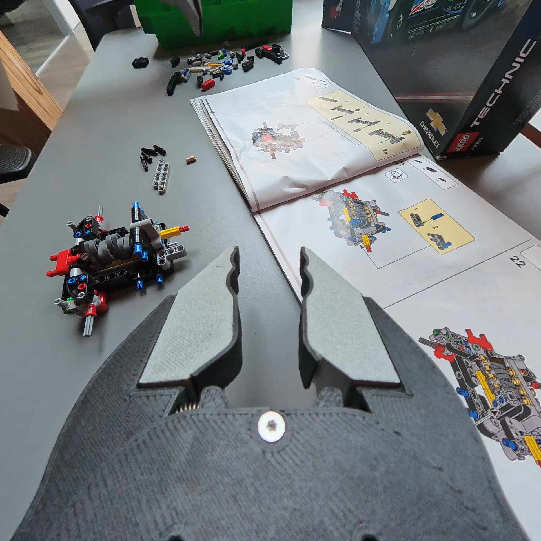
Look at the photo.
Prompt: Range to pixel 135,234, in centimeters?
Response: I'd estimate 17.3cm.

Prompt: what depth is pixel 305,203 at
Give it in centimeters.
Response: Roughly 22.1cm from the viewpoint.

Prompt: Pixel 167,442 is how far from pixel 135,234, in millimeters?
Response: Straight line: 163mm.

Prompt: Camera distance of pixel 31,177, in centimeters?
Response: Somewhere near 28.5cm.

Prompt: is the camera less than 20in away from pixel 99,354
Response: Yes

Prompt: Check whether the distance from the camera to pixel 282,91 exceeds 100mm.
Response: Yes

